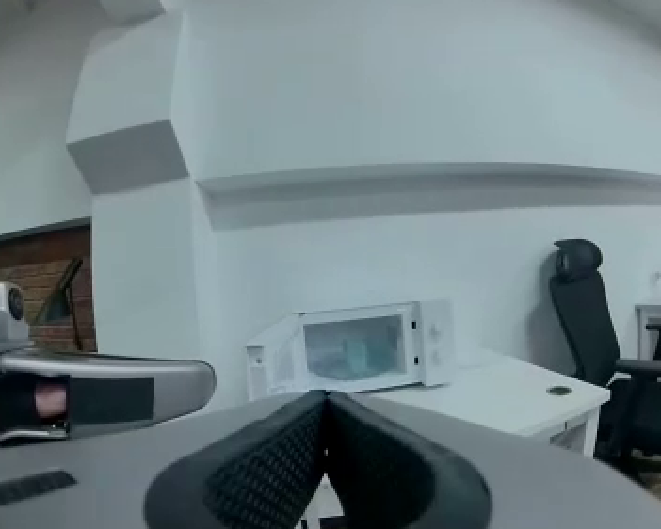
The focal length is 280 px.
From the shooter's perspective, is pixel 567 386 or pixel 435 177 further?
pixel 435 177

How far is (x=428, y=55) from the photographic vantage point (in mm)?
983

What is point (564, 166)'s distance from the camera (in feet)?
3.301

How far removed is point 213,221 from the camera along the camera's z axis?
3.439 feet

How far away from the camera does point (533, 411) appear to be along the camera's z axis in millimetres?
514

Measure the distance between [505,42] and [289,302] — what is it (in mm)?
1575

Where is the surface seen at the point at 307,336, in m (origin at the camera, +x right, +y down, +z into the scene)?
(-0.065, 0.206, 0.803)

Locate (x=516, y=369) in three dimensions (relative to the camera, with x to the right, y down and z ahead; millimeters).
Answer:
(576, 334, 765)

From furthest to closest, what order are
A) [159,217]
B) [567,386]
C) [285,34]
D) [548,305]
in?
[548,305] > [285,34] > [159,217] > [567,386]

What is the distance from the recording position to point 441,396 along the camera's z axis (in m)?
0.690

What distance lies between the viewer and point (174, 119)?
0.748 m

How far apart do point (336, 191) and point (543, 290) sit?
1.018 m

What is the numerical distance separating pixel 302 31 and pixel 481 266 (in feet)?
4.028

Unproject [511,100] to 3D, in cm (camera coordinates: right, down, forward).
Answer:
(78.0, -70.1, 98.9)

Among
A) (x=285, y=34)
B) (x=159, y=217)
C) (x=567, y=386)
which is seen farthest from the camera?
(x=285, y=34)

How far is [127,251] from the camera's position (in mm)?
847

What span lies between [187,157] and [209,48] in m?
0.533

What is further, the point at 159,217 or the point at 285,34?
the point at 285,34

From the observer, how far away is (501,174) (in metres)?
1.092

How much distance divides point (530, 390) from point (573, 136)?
1.164m

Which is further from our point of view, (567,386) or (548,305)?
(548,305)

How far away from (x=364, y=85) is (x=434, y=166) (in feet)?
1.333

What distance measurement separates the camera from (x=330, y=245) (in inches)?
42.09
